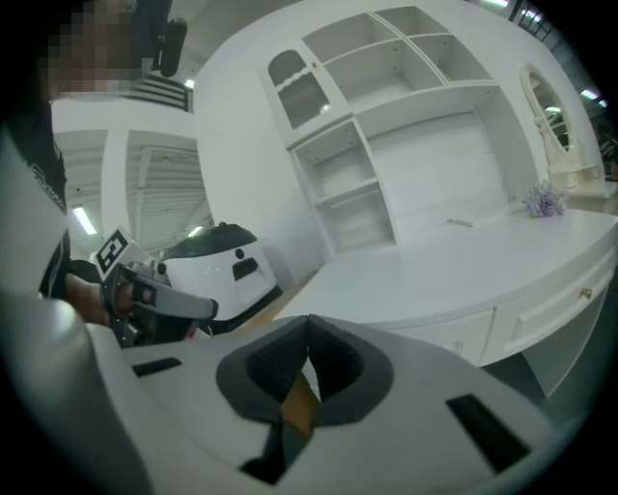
Q1. How far back from the lens is the point at x=235, y=234?
A1. 27.1 inches

Q2. How far back from the lens is the point at x=278, y=343?
A2. 2.8 inches

Q3. How far back from the lens is the point at x=232, y=320?
A3. 21.3 inches

Q4. How far back from the lens is the point at x=393, y=299?
A4. 8.7 inches

Q5. How far back from the lens is the point at x=250, y=244?
A5. 30.1 inches

Q6. How far back from the lens is the point at x=214, y=174?
A6. 45.2 inches

